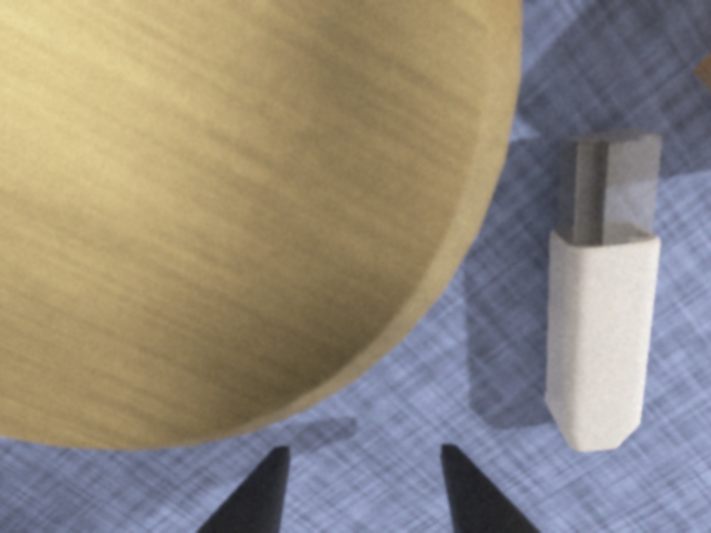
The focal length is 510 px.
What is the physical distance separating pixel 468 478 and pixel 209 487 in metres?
0.06

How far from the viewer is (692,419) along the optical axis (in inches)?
3.92

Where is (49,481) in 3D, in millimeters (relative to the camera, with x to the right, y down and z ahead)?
(-62, 44, 105)

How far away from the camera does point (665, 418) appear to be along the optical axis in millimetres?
99

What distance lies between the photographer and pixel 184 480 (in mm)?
105

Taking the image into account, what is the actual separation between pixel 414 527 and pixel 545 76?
9.3 cm

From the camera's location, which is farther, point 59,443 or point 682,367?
point 682,367

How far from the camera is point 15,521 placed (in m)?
0.11

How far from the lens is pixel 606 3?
0.07 meters

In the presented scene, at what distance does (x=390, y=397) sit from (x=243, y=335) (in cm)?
5.2

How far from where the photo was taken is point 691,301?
0.09 m

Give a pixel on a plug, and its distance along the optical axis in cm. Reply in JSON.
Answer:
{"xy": [602, 285], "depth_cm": 7.6}

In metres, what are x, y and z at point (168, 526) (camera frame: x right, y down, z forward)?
(-0.040, 0.056, 0.110)

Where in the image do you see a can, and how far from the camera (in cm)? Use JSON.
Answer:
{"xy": [179, 203], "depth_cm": 4.7}

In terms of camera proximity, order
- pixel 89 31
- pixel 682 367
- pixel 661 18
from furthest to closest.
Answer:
pixel 682 367 → pixel 661 18 → pixel 89 31

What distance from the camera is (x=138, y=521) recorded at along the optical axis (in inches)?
4.32

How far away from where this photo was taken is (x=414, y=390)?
9.7 cm
